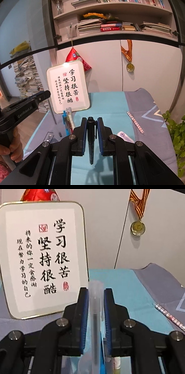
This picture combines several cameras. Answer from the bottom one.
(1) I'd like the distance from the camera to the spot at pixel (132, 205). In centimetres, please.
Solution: about 54.8 cm
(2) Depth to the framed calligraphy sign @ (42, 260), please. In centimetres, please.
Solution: about 30.3 cm
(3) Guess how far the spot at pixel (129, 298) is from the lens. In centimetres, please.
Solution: about 41.4 cm
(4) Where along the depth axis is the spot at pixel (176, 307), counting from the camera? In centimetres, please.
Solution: about 39.8 cm
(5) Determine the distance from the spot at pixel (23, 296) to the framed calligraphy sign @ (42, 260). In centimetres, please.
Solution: about 8.5 cm
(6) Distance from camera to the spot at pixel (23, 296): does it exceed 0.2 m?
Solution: yes
